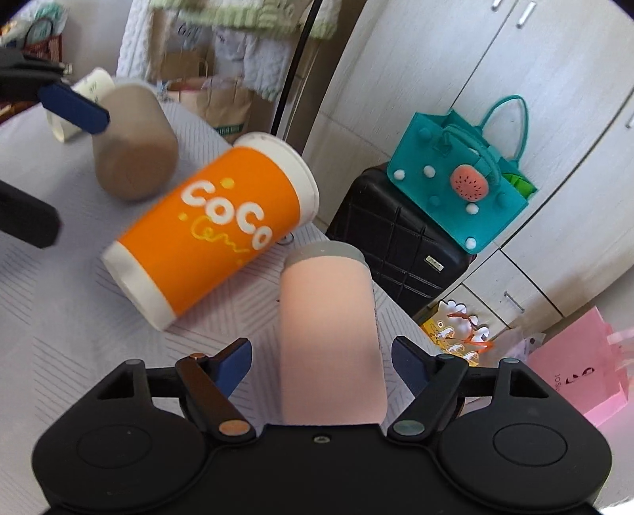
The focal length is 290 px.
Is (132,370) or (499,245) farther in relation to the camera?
(499,245)

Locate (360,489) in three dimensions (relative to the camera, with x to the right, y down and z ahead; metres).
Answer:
(0.007, 0.036, 0.040)

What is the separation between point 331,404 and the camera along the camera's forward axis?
0.448ft

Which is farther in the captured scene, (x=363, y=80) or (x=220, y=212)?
(x=363, y=80)

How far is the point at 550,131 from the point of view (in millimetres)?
475

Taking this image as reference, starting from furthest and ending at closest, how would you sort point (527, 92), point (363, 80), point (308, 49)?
point (308, 49)
point (363, 80)
point (527, 92)

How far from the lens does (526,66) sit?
420 mm

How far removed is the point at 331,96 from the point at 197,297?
828 millimetres

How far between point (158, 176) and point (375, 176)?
55.7 cm

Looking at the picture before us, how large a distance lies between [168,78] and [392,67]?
838 mm

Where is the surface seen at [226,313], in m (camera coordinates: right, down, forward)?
(-0.064, 0.025, 0.195)

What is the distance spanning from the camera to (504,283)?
78.1cm

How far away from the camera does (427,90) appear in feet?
1.999

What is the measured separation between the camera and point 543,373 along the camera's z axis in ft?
1.754

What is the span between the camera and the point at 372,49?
615mm

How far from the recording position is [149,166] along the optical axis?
7.47 inches

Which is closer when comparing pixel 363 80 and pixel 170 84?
pixel 363 80

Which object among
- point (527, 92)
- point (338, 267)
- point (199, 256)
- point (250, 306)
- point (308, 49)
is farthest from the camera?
point (308, 49)

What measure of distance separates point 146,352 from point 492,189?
600 mm

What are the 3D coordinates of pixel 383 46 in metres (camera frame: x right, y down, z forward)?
(0.171, -0.611, 0.593)

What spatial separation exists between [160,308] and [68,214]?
0.157m

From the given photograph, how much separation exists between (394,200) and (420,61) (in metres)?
0.388

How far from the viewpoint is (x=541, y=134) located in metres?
0.497
